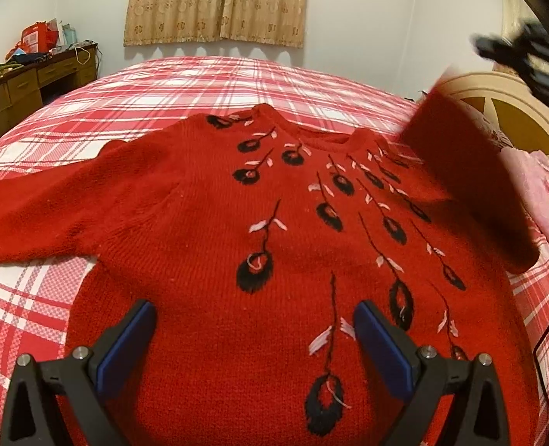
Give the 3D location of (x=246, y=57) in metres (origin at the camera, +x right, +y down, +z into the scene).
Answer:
(-0.199, -1.373, 1.609)

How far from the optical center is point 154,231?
12.5 centimetres

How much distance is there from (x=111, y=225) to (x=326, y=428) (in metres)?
0.16

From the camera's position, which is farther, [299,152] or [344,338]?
[299,152]

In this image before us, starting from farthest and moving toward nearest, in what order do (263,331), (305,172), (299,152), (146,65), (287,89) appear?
1. (146,65)
2. (287,89)
3. (299,152)
4. (305,172)
5. (263,331)

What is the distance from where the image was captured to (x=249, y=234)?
0.14 metres

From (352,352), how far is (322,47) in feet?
7.09

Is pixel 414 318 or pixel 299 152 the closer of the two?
pixel 414 318

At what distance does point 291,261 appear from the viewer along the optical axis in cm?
12.7

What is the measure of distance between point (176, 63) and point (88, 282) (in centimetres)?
91.2

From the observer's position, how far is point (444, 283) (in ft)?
0.45

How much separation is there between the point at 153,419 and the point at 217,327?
52 mm

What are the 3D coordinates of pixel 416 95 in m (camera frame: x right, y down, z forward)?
(1.198, -1.060, 1.502)

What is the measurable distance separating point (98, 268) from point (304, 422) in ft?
0.41

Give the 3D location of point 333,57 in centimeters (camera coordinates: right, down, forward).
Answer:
(53.4, -141.4, 163.0)

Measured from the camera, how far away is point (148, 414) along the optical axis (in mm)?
61

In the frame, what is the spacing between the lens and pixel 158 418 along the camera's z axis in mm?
61

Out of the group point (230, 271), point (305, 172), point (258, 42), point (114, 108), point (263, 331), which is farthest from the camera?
point (258, 42)

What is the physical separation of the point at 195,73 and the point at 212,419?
2.286ft

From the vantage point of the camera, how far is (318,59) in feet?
5.41

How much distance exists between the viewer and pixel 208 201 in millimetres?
153

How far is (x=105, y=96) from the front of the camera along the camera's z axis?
1.056 ft

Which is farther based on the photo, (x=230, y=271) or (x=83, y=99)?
(x=83, y=99)
